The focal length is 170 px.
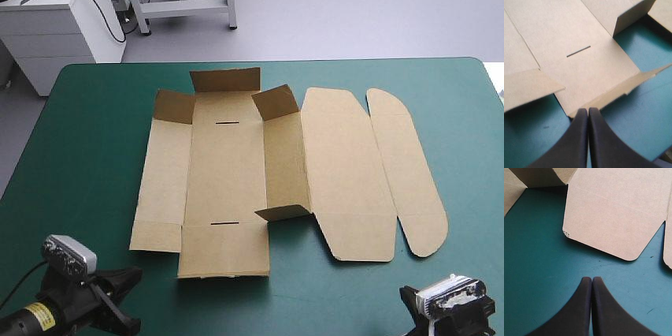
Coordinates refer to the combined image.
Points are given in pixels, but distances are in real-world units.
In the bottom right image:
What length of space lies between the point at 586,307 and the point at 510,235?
0.813ft

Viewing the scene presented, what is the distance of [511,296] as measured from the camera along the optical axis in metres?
0.241

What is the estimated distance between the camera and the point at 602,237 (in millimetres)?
281

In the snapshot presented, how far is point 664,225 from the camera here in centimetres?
29.0

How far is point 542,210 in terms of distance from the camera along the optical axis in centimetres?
31.3

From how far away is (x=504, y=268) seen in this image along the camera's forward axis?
0.853ft

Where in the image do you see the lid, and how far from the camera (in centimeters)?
(618,220), 29.4 centimeters

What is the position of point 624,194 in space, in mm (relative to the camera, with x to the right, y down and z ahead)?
(71, -111, 331)

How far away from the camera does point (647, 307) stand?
0.229 meters

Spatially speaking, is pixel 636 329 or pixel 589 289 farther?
pixel 589 289

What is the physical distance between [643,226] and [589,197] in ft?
0.367

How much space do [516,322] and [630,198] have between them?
0.900ft

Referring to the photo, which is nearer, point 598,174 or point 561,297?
point 561,297

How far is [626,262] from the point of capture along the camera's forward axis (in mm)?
260

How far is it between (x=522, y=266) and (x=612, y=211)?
175mm

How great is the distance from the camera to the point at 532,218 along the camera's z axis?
0.305 meters

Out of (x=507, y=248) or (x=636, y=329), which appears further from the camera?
(x=507, y=248)

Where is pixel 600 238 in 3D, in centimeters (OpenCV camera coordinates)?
(2.1, -2.1, 28.0)
